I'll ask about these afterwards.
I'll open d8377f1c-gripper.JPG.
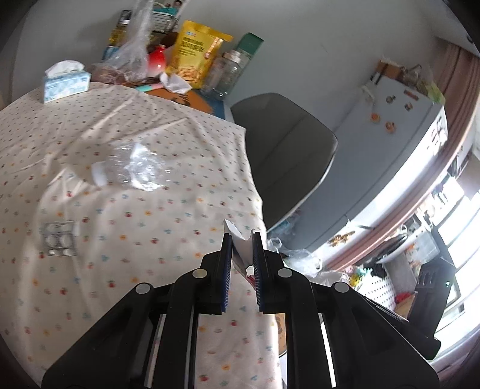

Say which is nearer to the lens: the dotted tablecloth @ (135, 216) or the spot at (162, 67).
The dotted tablecloth @ (135, 216)
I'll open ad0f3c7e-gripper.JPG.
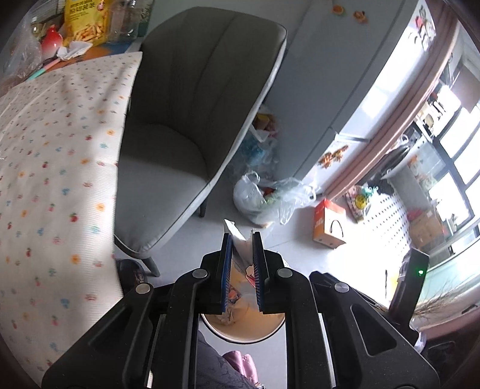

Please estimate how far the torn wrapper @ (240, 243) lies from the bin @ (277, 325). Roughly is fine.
41 cm
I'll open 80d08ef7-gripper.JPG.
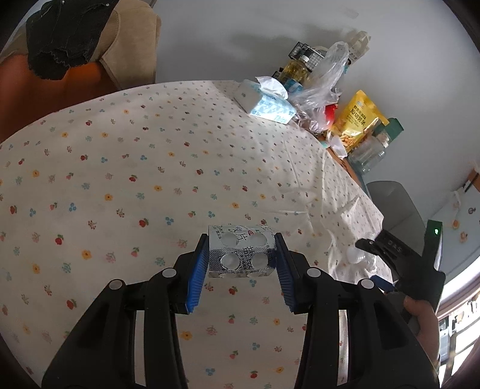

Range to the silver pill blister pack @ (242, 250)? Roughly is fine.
11 cm
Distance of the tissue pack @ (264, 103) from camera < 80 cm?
Yes
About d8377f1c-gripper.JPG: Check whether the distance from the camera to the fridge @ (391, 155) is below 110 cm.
Yes
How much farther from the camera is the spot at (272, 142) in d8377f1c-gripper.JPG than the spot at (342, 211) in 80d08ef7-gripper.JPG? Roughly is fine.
39 cm
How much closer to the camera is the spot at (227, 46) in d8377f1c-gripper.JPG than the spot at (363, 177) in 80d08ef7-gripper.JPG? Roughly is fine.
27 cm
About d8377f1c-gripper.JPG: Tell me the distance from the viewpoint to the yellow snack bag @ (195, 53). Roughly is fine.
56 cm
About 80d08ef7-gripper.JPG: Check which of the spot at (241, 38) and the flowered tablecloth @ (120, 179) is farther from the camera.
The spot at (241, 38)
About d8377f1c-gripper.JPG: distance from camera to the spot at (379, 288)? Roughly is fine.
158 cm
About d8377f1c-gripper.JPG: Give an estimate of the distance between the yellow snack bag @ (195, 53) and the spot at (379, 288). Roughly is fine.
276 cm
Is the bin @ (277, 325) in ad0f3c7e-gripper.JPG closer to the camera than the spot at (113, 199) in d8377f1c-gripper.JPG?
No
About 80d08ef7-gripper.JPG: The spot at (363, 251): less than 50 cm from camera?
Yes
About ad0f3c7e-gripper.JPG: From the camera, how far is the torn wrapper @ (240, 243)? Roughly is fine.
12 cm
